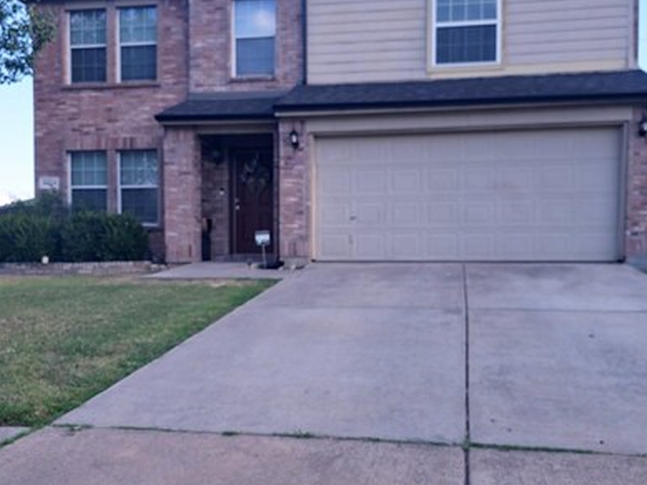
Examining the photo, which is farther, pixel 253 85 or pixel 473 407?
pixel 253 85

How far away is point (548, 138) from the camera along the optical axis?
1282 centimetres

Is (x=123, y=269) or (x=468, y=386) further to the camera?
(x=123, y=269)

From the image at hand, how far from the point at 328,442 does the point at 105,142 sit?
43.5 ft

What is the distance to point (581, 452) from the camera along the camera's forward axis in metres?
4.15

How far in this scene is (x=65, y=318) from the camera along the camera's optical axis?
338 inches

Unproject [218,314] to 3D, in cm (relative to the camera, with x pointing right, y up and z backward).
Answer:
(-132, -91, -865)

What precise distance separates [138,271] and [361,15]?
6.93m

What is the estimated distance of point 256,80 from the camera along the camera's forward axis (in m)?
15.2

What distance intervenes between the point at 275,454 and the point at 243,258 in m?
11.7

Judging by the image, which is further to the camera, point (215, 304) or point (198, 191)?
point (198, 191)

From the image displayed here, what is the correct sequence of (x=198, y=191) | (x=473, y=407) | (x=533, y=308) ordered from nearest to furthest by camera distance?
(x=473, y=407)
(x=533, y=308)
(x=198, y=191)

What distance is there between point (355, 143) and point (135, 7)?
658cm

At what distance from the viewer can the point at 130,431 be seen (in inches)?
182

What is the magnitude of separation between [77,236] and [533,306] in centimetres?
976

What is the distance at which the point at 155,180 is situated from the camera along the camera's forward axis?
52.4ft

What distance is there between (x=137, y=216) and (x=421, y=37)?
7.46 m

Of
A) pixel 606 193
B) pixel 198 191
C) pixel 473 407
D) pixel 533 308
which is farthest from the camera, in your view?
pixel 198 191

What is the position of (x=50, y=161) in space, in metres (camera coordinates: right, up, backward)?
(-6.42, 1.89, -16.28)

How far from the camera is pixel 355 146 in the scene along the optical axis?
13.4 metres

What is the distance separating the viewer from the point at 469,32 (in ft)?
45.4

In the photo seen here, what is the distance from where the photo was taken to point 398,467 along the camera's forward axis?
3.96 metres

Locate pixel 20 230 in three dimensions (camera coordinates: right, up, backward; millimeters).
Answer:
(-6492, 265, -14774)
